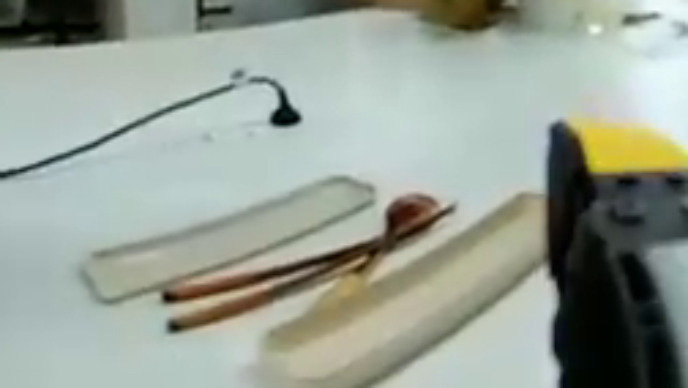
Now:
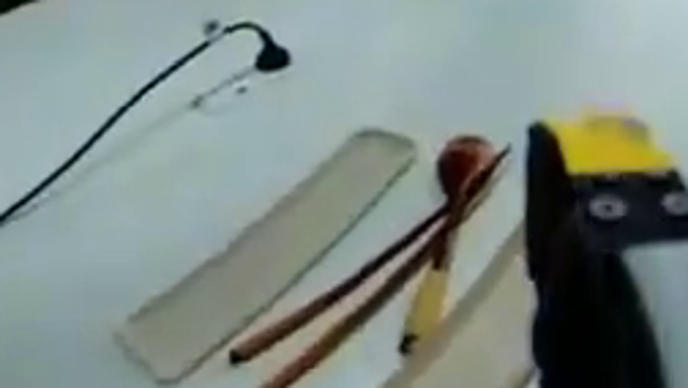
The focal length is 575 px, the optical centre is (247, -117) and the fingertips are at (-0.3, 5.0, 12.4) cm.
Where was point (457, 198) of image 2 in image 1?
[391, 236]
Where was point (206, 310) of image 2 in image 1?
[157, 263]
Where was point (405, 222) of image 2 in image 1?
[342, 242]
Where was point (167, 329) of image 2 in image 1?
[121, 267]
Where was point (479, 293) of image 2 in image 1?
[392, 289]
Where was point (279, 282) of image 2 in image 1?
[225, 258]
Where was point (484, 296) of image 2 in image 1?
[398, 293]
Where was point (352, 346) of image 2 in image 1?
[265, 311]
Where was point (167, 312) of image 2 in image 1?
[125, 258]
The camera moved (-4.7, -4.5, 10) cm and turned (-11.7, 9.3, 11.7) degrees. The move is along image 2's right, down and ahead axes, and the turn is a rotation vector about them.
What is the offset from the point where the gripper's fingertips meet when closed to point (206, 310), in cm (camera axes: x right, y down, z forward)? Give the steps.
Same point in image 1: (157, 263)
Lens distortion: too large to triangulate
Estimated depth ≈ 26.5 cm
Right of the camera ≈ -2.4 cm
Down from the camera ≈ 24.8 cm
Offset = (right, down, depth) − fingertips = (-2.4, 24.8, 26.5) − (-0.3, 5.0, 12.4) = (-2.1, 19.8, 14.1) cm
Between the fingers? no
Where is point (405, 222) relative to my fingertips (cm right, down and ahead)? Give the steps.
Same point in image 1: (342, 242)
Lens distortion: large, but it has little effect on this depth
Corrected for the turn = (342, 242) rotated by (11.7, -9.3, -11.7) degrees = (295, 77)
Shift in y = 77 − 222 = -145 px
Pixels from centre = 77 − (-117) = 194 px
Depth = (focal length × move down − pixels from centre × move ahead) / shift = (575 × (-4.5) − 194 × 10) / (-145) = (-2587.5 − 1940) / (-145) = -4527.5 / (-145) = 31.2 cm
Right of the camera ≈ 10.2 cm
Down from the camera ≈ 21.8 cm
Offset = (right, down, depth) − fingertips = (10.2, 21.8, 31.2) − (-0.3, 5.0, 12.4) = (10.5, 16.8, 18.8) cm
Between the fingers? no
